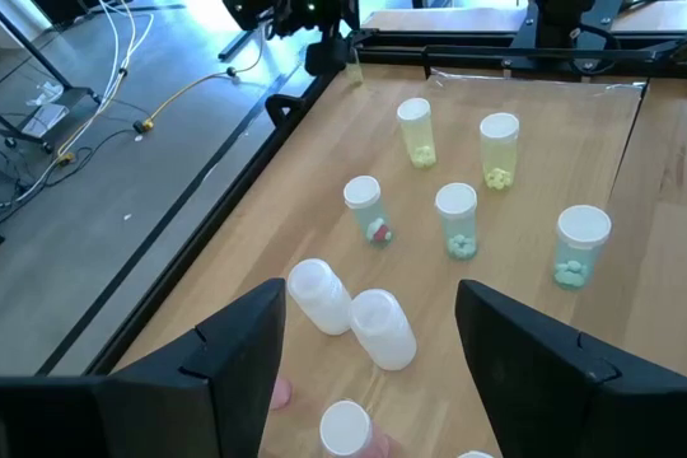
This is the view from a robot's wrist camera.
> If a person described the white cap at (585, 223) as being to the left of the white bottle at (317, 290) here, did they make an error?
Yes
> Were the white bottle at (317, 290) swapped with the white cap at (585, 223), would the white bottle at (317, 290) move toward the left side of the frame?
No
